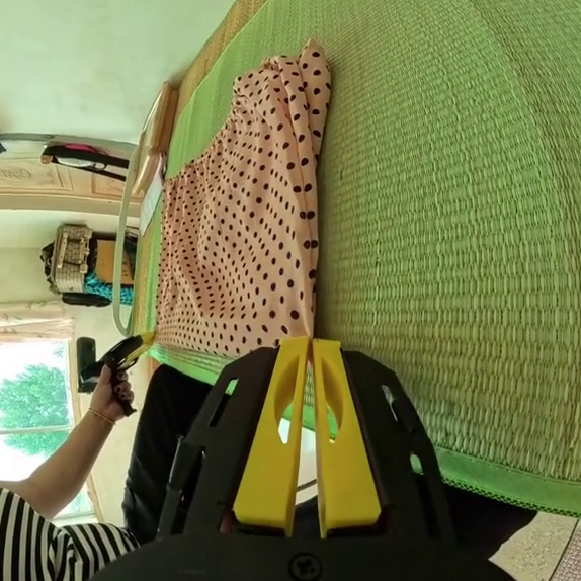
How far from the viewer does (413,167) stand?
0.585 ft

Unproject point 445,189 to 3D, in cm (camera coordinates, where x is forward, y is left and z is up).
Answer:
(15.7, -9.3, 6.6)

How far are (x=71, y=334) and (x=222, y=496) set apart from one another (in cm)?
350.5

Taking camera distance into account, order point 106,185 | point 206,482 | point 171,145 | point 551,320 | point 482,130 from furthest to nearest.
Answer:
point 106,185 > point 171,145 > point 482,130 > point 551,320 > point 206,482

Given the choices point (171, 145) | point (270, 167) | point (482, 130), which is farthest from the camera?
point (171, 145)

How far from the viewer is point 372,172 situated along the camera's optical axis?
0.21 m

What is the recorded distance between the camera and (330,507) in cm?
5.2

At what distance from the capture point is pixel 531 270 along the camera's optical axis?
0.11 meters

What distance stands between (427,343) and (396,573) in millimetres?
134

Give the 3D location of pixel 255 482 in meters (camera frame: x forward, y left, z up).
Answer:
(0.059, 0.009, -0.046)

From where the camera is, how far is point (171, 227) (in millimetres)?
564

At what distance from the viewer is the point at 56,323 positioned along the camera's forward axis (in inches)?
97.82

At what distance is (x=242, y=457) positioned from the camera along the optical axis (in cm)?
6.5

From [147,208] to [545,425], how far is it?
1.23m

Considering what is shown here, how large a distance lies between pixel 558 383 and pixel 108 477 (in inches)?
162.75

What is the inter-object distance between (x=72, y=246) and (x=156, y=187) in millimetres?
1874

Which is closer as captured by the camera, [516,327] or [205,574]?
[205,574]

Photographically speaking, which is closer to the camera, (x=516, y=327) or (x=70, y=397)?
(x=516, y=327)

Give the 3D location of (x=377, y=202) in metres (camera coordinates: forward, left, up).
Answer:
(0.201, -0.062, 0.066)

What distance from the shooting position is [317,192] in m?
0.26

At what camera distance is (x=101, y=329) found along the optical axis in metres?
2.81

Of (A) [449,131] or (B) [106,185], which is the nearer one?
(A) [449,131]

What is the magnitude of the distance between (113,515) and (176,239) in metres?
4.09
